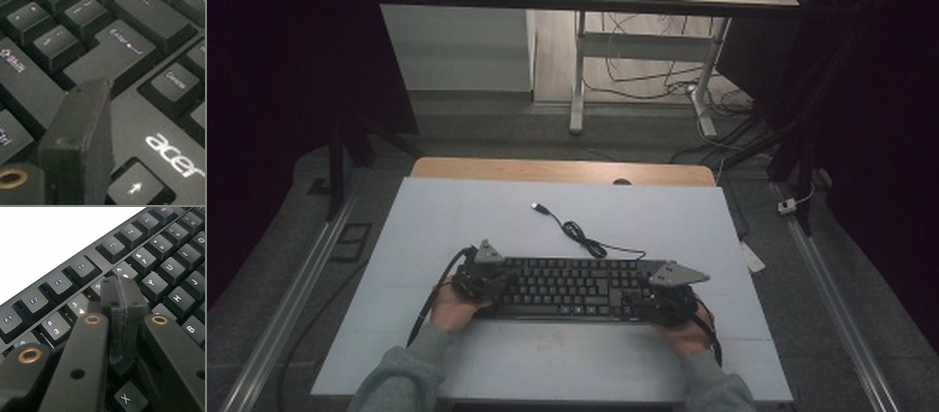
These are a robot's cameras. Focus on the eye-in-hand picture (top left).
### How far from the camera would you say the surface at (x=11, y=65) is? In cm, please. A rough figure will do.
15

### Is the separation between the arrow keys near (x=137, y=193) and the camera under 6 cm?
no

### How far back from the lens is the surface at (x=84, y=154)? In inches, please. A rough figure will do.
3

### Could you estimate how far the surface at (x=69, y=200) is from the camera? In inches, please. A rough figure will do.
3

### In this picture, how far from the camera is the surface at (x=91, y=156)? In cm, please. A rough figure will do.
8

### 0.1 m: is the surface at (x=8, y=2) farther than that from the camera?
yes

